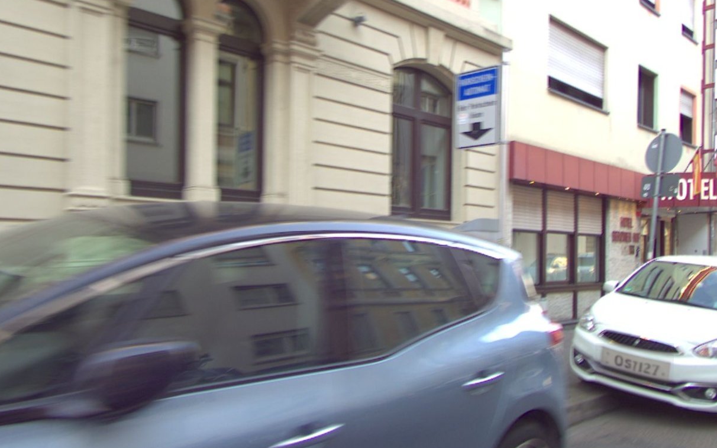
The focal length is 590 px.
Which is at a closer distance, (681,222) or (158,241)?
(158,241)

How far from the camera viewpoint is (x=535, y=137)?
10361 mm

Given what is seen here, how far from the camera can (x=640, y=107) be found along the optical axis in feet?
49.1

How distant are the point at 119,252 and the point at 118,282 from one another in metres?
0.11

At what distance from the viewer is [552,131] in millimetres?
10830

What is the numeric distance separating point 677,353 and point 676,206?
10468mm

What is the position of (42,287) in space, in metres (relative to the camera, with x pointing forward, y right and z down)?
(1.47, -0.82, 0.16)

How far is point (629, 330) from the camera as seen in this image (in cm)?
586

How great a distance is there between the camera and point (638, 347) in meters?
5.79

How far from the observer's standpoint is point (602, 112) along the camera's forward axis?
480 inches

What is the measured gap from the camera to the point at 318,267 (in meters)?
2.06

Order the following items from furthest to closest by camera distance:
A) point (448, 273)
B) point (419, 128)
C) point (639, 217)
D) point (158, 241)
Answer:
point (639, 217) > point (419, 128) > point (448, 273) > point (158, 241)

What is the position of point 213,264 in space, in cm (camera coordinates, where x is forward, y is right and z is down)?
(182, -46, 12)

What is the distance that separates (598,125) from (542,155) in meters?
2.68

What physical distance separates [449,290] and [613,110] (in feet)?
36.9

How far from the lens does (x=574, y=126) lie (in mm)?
11379

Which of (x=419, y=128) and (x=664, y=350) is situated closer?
(x=664, y=350)

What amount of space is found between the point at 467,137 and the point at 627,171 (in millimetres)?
7633

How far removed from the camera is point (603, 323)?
6137 millimetres

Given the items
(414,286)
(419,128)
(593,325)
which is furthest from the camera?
(419,128)

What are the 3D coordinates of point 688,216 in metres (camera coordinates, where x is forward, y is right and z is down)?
(17.26, 9.25, -0.16)

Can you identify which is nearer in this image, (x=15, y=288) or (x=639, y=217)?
(x=15, y=288)

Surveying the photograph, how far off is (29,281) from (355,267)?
3.65ft
